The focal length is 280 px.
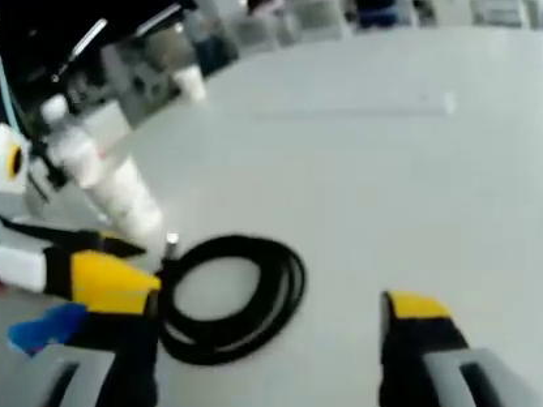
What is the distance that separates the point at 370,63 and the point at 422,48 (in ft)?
0.47

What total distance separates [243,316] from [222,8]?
4585 millimetres

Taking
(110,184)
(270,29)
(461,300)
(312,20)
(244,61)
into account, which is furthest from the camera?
(270,29)

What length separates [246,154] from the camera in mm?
346

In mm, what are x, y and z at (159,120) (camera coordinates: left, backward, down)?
(294, -663, -213)

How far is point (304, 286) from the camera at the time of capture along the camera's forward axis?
172 millimetres

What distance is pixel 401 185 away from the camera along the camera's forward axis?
0.704ft

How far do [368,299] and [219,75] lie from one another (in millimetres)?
925

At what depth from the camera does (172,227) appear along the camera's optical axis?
27.7 centimetres

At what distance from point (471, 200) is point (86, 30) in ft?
17.83

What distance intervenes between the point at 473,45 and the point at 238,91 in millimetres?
573

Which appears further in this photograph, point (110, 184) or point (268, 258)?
point (110, 184)

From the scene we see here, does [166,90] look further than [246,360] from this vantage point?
Yes

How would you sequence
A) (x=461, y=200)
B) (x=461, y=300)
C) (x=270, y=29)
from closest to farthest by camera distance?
1. (x=461, y=300)
2. (x=461, y=200)
3. (x=270, y=29)

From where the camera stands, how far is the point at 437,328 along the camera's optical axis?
0.07m

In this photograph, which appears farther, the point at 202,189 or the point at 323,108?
the point at 323,108

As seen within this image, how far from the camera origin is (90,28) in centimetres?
330.8

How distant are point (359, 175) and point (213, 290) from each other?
0.16 m

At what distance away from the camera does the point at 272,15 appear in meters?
2.37

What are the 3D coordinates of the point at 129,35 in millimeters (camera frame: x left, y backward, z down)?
(2464, -3683, -2835)

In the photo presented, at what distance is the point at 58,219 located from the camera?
0.41 m

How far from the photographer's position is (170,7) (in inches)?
142.86

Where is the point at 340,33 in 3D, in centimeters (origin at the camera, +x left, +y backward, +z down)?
(-61.6, -203.8, -146.9)
